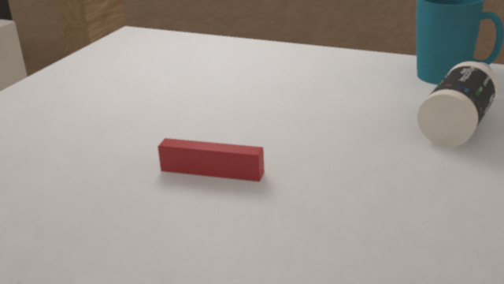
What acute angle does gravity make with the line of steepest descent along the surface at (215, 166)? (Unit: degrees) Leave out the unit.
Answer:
0
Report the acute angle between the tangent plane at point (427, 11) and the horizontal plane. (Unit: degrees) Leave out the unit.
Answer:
88
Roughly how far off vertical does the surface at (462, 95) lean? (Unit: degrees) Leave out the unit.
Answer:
66
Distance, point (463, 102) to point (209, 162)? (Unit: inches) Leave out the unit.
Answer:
11.5
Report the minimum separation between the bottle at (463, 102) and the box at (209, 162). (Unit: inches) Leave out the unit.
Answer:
7.7
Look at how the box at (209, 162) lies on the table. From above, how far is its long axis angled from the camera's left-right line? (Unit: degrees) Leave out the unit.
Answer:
16
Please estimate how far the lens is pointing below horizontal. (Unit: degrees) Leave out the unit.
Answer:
28
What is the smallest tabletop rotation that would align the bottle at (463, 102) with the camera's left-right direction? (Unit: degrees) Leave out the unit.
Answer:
58
